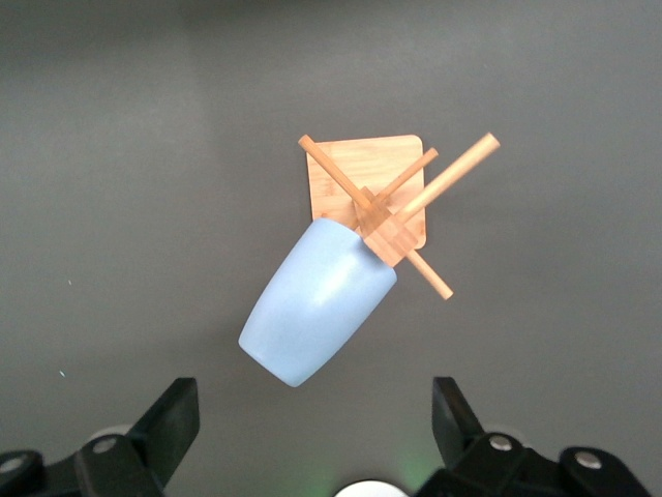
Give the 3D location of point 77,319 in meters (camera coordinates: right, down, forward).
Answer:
(-0.406, 0.110, 0.627)

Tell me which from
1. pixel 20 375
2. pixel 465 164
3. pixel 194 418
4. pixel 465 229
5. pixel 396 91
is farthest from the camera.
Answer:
pixel 20 375

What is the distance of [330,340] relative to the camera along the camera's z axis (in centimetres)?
27.2

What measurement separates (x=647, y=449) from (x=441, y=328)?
1.352ft

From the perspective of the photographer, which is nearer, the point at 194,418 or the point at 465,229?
the point at 194,418

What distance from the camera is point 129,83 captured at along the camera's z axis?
0.56 metres

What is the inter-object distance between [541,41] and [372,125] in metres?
0.25

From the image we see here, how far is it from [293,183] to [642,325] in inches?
22.91

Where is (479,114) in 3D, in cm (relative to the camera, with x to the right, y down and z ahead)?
(20.4, -19.0, 55.8)

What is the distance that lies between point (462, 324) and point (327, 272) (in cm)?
42.1

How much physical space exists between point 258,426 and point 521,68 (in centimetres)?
67.3

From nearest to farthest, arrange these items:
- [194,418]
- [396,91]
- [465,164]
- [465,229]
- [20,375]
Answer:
1. [194,418]
2. [465,164]
3. [396,91]
4. [465,229]
5. [20,375]

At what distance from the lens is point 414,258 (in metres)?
0.34

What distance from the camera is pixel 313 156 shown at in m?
0.33

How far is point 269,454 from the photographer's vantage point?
2.206ft

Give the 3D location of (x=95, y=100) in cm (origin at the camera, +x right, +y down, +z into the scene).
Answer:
(-33.7, -21.1, 56.1)

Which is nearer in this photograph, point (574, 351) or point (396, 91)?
point (396, 91)

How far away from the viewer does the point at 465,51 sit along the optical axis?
1.775 ft

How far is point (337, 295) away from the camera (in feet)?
0.87

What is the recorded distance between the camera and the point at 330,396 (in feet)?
2.13

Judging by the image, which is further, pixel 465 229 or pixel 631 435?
pixel 631 435

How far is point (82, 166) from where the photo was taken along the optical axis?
0.58m

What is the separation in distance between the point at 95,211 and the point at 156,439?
22.58 inches
